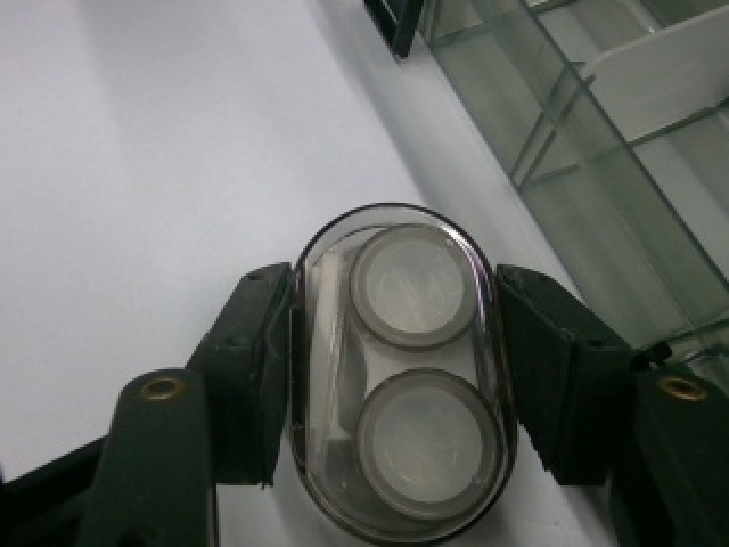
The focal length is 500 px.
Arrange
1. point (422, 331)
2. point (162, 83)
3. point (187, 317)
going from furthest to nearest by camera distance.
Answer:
1. point (162, 83)
2. point (187, 317)
3. point (422, 331)

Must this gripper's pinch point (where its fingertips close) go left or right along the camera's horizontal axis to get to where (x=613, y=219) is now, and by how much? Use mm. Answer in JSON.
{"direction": "right", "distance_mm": 37}

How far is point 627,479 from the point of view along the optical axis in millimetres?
65

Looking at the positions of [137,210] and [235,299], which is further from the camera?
[137,210]

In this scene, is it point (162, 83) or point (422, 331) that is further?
point (162, 83)

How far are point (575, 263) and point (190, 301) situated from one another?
0.087 m

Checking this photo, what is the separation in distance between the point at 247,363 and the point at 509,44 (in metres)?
0.078

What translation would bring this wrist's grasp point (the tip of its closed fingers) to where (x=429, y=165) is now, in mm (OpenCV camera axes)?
(10, -34, 14)

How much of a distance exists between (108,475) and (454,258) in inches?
2.39

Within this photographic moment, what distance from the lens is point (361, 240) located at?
9.2cm

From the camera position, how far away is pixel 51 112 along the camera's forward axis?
0.132 metres

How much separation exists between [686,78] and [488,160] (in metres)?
0.044

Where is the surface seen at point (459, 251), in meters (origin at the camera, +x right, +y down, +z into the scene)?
(0.017, -0.004, 0.088)

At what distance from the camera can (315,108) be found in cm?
13.2

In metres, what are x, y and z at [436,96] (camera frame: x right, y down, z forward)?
(0.019, -0.048, 0.134)

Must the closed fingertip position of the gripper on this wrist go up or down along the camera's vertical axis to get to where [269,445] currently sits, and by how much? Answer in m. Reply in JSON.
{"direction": "down", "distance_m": 0.019}

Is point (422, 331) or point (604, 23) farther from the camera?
point (604, 23)

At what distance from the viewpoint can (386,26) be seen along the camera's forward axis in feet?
0.433

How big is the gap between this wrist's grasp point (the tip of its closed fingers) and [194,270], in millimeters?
47

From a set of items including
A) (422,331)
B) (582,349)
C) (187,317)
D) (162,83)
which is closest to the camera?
(582,349)

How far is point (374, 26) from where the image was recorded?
0.142m

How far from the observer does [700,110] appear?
0.129 m

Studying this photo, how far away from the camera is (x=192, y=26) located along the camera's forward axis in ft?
0.466

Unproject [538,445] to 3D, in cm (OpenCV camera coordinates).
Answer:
(2.7, 2.7, 7.7)

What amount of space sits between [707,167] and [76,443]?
0.162 metres

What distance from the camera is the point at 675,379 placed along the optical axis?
67 millimetres

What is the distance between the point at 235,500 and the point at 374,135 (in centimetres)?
9.2
